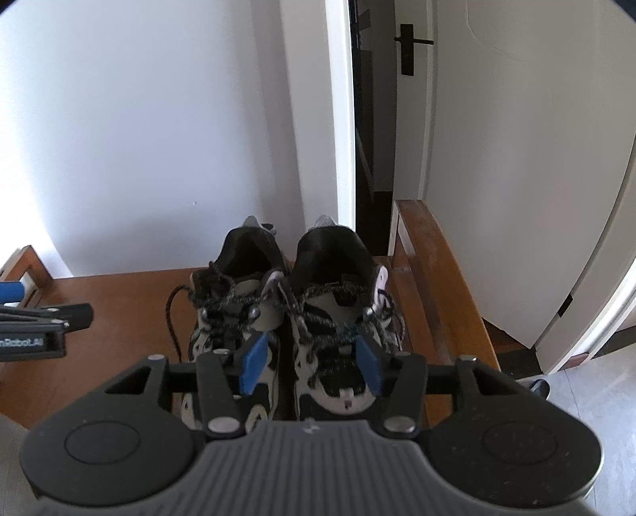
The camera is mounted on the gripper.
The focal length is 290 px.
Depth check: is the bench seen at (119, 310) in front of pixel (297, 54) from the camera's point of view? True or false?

false

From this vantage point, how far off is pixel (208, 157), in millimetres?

around 385 mm

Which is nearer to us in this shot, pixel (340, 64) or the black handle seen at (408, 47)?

pixel (340, 64)

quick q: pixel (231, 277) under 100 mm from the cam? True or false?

false

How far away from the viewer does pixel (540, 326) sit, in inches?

around 33.2 in

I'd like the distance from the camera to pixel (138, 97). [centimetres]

around 31.6 cm

